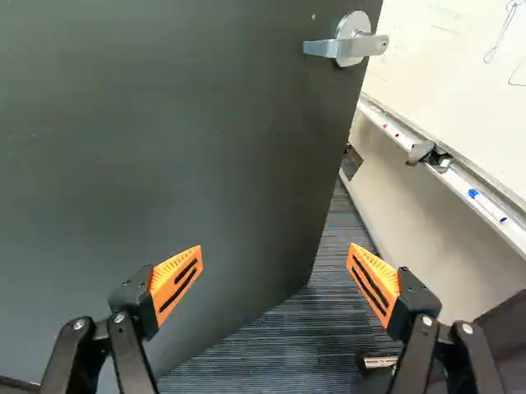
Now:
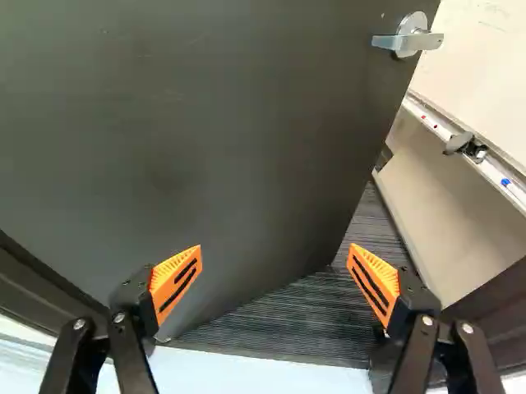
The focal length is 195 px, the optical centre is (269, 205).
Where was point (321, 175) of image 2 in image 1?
[275, 201]
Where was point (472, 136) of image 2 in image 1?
[434, 144]
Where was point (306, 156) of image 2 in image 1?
[251, 184]
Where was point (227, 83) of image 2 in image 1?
[108, 109]
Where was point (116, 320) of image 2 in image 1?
on the gripper
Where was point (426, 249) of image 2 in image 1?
[403, 258]
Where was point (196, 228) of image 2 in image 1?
[118, 284]
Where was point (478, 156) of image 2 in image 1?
[442, 165]
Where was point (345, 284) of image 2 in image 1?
[324, 306]
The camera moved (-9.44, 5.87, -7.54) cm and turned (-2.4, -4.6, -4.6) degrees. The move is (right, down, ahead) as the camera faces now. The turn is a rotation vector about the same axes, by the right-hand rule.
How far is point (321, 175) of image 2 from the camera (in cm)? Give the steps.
In image 1: (275, 201)
Lens distortion: small
With the camera's turn undone = (275, 201) rotated by (2.4, 4.6, 4.6) degrees = (291, 194)
Disparity in x = 291 - 321 = -30 px
Pixels from centre = 291 - 269 = 22 px
Depth = (focal length * move right - pixels from centre * move ahead) / disparity = (195 * (-9.44) - 22 * (-7.54)) / (-30) = (-1840.8 - (-165.88)) / (-30) = -1674.92 / (-30) = 55.8 cm
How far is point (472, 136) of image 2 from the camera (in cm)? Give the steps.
In image 1: (434, 144)
Lens distortion: too large to triangulate
Estimated depth: about 66.6 cm
